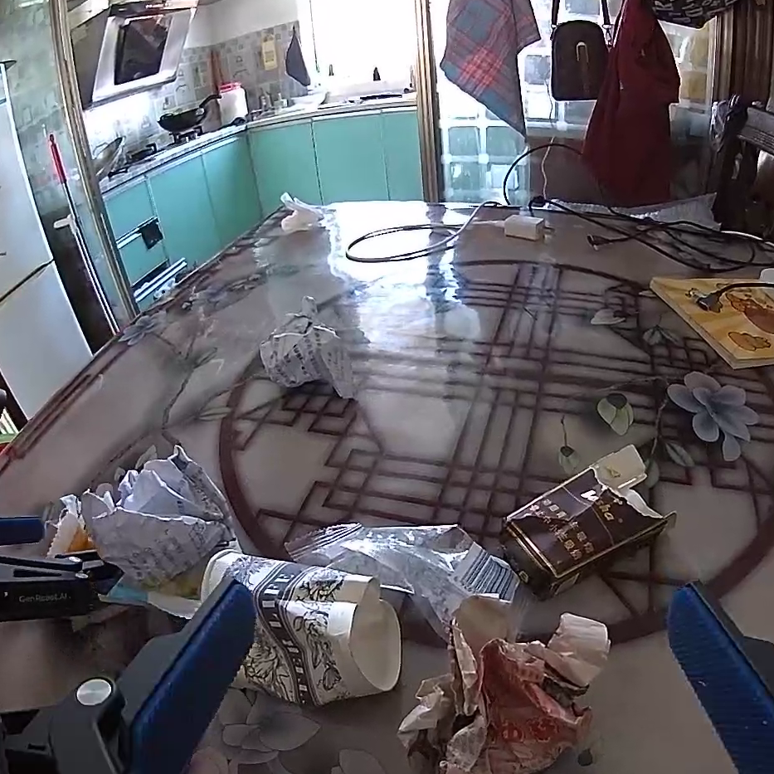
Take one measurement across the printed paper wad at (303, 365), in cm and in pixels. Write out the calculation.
True span ≈ 5.7 cm
Edge pixels: (278, 384), (341, 339)
Apparent span = √((341 - 278)² + (384 - 339)²) = 77 px
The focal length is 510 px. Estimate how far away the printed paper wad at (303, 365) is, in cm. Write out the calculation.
Depth = focal length × true span / apparent span = 510 × 5.7 / 77 = 37.8 cm
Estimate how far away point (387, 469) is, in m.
0.31
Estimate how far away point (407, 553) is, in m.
0.22
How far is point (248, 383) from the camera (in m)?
0.39
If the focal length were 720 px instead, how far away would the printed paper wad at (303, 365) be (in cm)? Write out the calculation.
Depth = focal length × true span / apparent span = 720 × 5.7 / 77 = 53.3 cm
